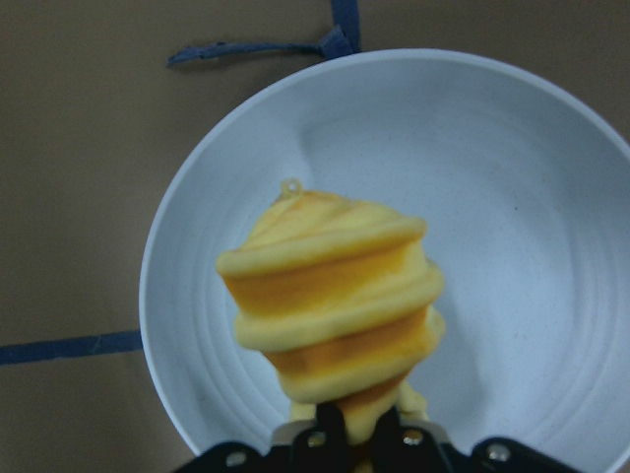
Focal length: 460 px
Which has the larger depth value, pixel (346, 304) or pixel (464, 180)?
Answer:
pixel (464, 180)
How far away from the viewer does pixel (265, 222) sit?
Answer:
about 4.6 inches
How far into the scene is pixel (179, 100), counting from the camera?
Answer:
about 7.4 inches
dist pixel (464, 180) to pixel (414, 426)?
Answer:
about 3.9 inches
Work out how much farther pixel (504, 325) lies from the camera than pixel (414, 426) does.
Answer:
about 2.9 inches
